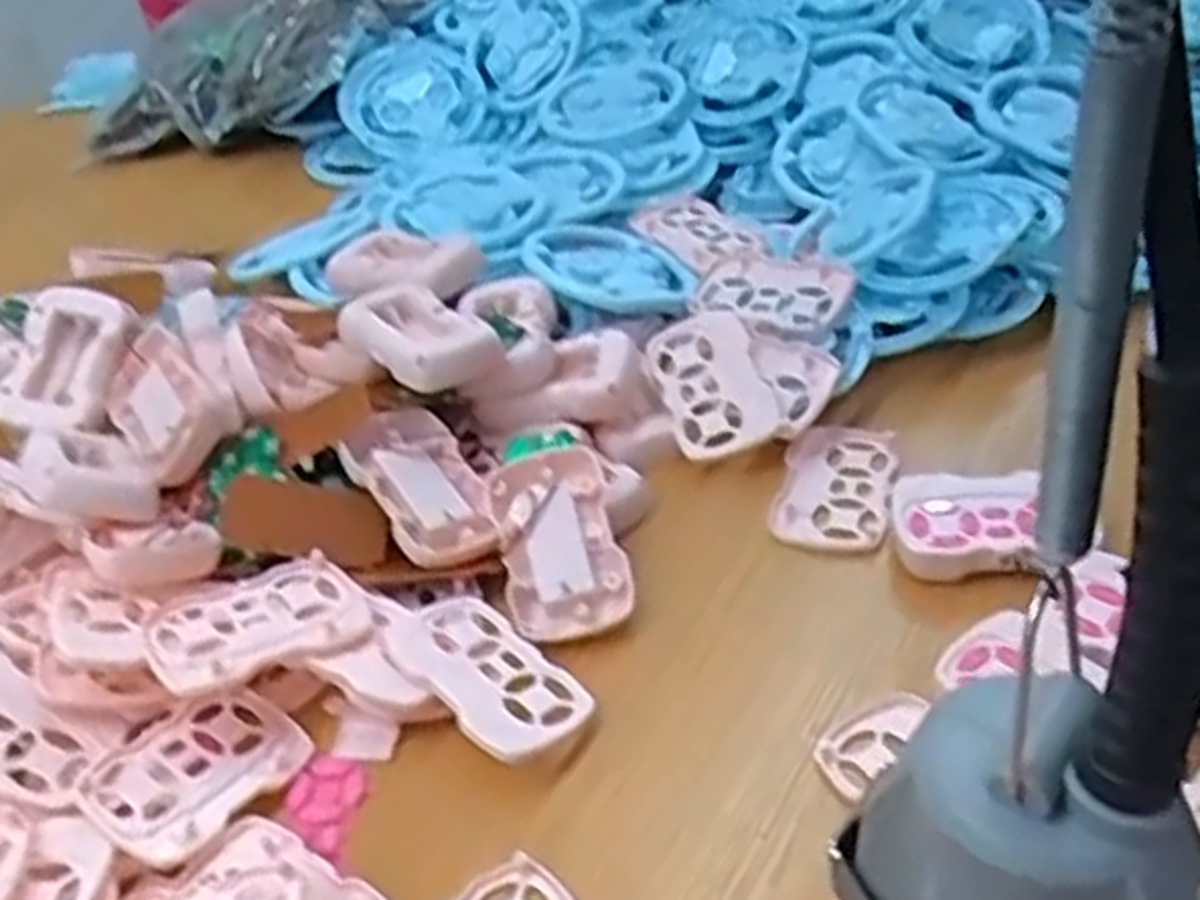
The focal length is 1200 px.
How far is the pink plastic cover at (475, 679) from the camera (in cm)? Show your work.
Endpoints: (419, 608), (558, 745)
Actual size ≈ 8.1 cm
Size in pixels = √((558 - 419)² + (745 - 608)²) = 195 px
Distance from the camera = focal length × actual size / size in pixels = 1200 × 8.1 / 195 = 49.8 cm
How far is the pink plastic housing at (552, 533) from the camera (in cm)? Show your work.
Endpoints: (530, 428), (582, 638)
Actual size ≈ 9.9 cm
Size in pixels = √((582 - 530)² + (638 - 428)²) = 216 px
Distance from the camera = focal length × actual size / size in pixels = 1200 × 9.9 / 216 = 55.0 cm
